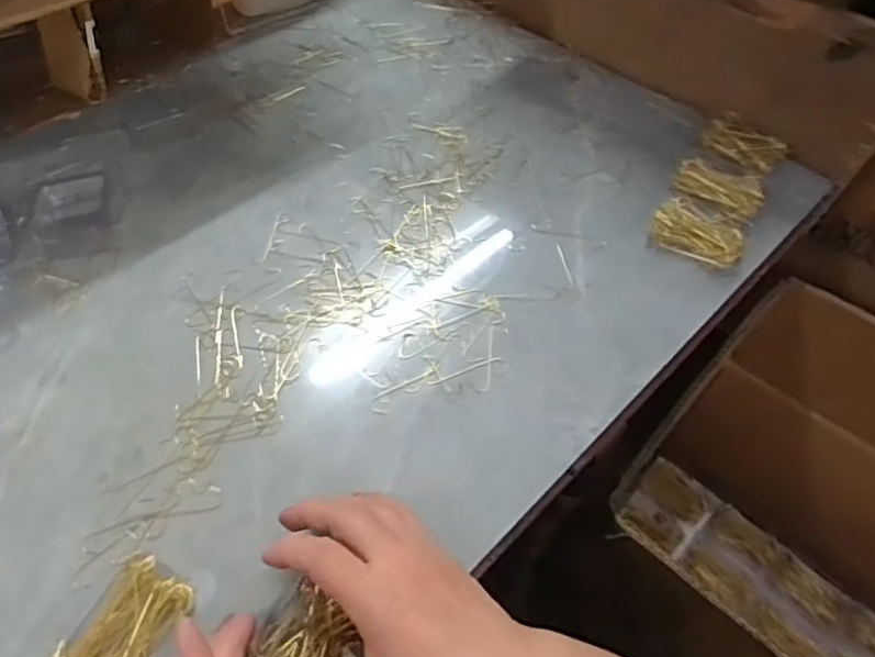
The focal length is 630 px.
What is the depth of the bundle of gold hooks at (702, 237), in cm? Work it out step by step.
Edge pixels: (653, 216), (743, 251)
Actual size ≈ 8.2 cm
Apparent size = sqrt((743 - 653)^2 + (251 - 216)^2) = 97 px
Distance from the camera = focal length * actual size / apparent size = 630 * 8.2 / 97 = 53.3 cm
